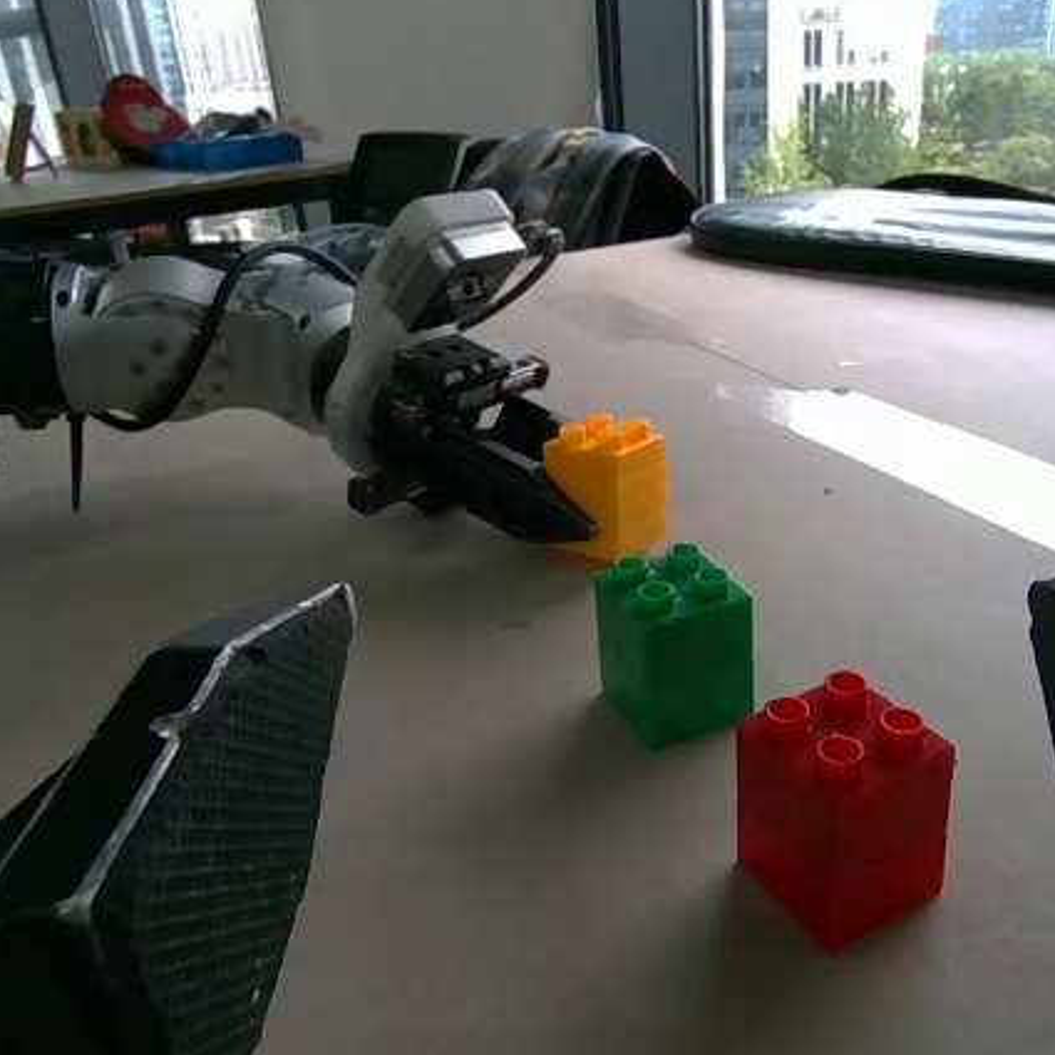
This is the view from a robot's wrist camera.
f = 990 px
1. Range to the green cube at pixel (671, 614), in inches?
9.4 inches.
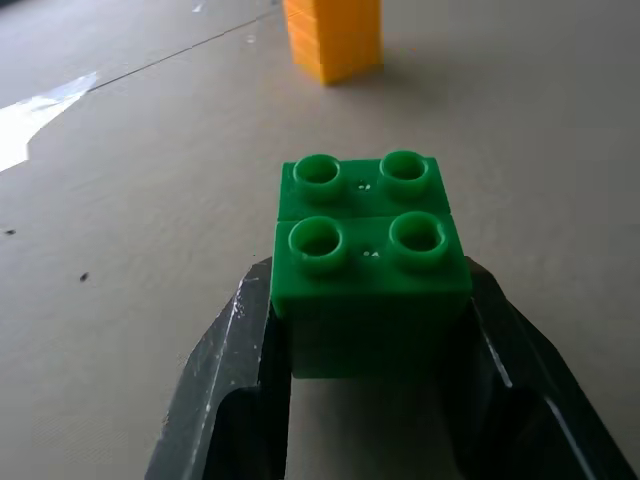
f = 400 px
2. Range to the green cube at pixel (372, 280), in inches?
2.6 inches.
